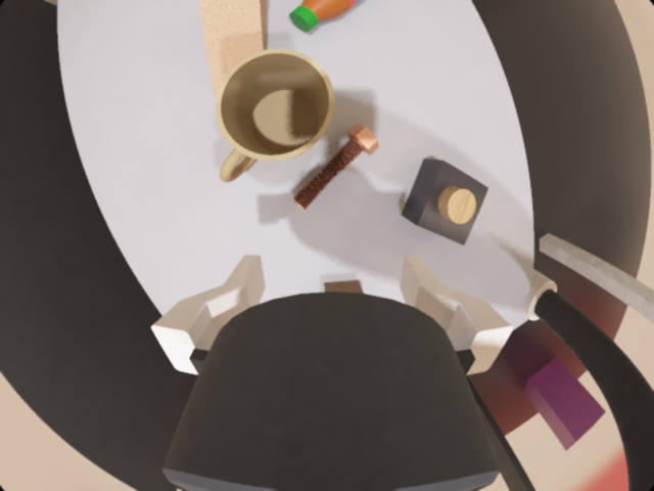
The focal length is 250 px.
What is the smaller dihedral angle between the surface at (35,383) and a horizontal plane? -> 90 degrees
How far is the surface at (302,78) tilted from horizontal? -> 89 degrees
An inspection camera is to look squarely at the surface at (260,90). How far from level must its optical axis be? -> 1 degree
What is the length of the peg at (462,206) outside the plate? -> 2.0 cm
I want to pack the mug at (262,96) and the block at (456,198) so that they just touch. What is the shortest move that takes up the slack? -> 12.3 cm
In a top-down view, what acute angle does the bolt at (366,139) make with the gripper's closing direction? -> 45 degrees
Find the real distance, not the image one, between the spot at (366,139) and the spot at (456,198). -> 10.6 cm
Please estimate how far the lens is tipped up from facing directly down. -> 21 degrees
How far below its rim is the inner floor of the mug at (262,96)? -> 10.2 cm
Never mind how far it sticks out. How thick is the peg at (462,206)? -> 3.6 cm
